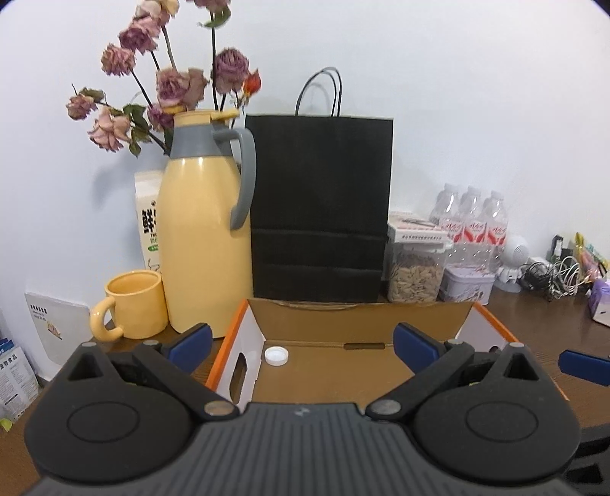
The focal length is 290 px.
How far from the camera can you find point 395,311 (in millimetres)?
359

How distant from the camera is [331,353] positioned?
1.187 ft

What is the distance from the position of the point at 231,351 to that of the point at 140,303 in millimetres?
180

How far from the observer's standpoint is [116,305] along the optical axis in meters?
0.335

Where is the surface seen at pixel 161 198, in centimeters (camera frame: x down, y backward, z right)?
(-7.3, -33.8, -18.8)

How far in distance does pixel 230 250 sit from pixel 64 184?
652 mm

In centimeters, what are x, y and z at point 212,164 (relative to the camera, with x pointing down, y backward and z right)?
(-11.4, -33.4, -11.4)

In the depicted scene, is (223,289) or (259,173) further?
(259,173)

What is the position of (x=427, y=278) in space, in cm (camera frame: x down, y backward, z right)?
(4.3, -47.9, 22.5)

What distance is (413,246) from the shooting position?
0.450 meters

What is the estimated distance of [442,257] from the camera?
47.0cm

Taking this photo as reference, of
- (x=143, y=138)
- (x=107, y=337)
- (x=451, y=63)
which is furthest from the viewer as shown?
(x=451, y=63)

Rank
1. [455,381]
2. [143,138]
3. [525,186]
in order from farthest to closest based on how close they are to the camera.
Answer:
[525,186] > [143,138] > [455,381]

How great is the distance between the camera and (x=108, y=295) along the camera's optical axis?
33.3cm

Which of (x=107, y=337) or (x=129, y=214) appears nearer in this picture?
(x=107, y=337)

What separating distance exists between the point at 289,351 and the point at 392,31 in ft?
2.122

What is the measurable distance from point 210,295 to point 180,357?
0.880 feet

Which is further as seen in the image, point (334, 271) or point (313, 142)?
point (334, 271)

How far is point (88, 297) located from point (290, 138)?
750mm

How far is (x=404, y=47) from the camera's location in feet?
1.515

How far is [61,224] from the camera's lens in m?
0.614

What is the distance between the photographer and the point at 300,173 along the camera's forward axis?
0.460 meters

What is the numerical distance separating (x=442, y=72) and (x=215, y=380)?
0.679 metres
